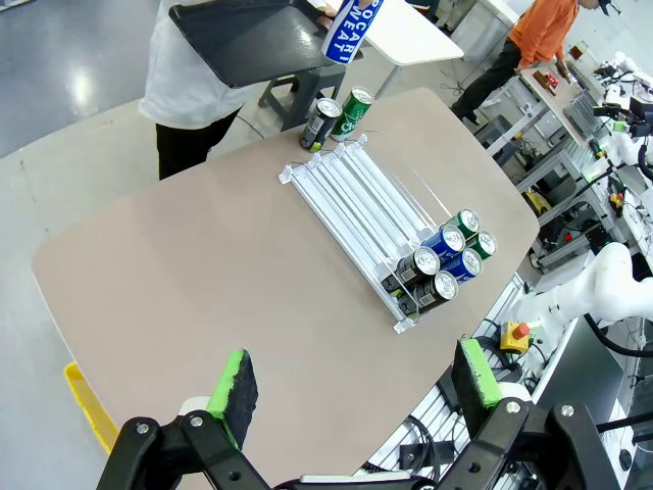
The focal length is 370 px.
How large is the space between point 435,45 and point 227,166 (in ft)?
3.800

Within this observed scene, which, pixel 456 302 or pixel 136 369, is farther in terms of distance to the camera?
pixel 456 302

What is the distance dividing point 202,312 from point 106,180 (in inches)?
49.90

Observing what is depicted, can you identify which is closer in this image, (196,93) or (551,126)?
(196,93)

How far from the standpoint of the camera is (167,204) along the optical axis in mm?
590

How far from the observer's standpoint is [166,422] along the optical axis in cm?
45.5

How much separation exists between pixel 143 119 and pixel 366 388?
1.700 m

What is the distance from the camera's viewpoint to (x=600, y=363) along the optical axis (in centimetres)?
103.8

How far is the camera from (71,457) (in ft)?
3.187

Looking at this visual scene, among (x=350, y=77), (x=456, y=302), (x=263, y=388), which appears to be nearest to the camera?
(x=263, y=388)

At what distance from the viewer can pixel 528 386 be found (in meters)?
0.929

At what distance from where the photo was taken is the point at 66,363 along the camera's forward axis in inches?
43.91

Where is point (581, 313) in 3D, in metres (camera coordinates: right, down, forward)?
(0.705, 0.176, 0.840)

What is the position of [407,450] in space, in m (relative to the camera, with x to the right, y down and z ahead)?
(0.180, 0.441, 0.718)

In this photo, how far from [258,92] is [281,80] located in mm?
207

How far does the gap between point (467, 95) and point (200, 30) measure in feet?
7.532

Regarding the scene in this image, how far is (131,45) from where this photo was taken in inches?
71.72

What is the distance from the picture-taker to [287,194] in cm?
69.7

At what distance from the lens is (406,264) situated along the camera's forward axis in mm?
615

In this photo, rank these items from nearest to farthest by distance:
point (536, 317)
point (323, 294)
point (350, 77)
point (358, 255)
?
point (323, 294) < point (358, 255) < point (536, 317) < point (350, 77)

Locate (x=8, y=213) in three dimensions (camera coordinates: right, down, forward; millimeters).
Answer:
(-1378, -158, 1172)

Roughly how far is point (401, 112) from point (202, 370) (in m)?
0.824
